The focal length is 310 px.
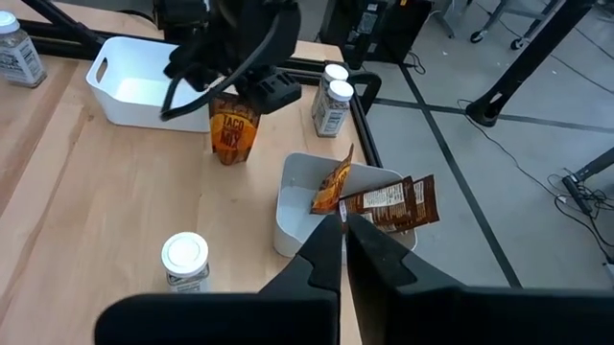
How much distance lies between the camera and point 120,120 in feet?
1.651

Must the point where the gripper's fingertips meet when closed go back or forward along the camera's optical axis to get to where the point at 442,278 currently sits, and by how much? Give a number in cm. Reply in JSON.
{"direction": "back", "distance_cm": 4.7}

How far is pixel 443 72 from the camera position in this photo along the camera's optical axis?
2672 mm

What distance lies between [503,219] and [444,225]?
0.415m

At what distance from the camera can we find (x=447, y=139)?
6.899ft

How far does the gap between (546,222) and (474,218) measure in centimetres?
51.5

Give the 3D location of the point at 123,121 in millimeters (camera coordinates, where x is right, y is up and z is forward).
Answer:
(-303, 86, 506)

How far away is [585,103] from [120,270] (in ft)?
13.046

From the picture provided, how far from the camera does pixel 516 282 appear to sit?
1521mm

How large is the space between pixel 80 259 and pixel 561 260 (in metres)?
2.142

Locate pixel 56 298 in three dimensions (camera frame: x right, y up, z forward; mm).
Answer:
(-285, -141, 348)

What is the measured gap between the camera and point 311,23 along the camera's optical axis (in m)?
2.523

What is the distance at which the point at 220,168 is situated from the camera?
0.510m

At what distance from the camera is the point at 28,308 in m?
0.338

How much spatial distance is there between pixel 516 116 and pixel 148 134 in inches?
111.99

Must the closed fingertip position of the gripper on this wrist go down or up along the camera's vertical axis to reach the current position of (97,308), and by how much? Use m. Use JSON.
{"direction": "down", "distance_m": 0.136}

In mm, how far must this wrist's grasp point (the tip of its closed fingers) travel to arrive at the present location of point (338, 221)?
10

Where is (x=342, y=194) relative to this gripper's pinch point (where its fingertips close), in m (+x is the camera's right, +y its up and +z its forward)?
(0.048, -0.016, 0.413)

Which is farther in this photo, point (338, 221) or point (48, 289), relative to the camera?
point (48, 289)

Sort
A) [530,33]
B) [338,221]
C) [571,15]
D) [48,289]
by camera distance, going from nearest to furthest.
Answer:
[338,221], [48,289], [571,15], [530,33]

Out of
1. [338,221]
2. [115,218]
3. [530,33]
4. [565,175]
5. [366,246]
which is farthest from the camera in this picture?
[530,33]

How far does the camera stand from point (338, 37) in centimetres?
221.6

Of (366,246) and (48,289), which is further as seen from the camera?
(48,289)

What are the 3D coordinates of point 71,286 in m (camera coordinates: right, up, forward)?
(-0.276, -0.131, 0.359)

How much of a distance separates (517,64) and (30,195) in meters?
2.556

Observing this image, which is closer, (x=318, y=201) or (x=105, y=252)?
(x=105, y=252)

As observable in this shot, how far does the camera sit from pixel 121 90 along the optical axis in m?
0.549
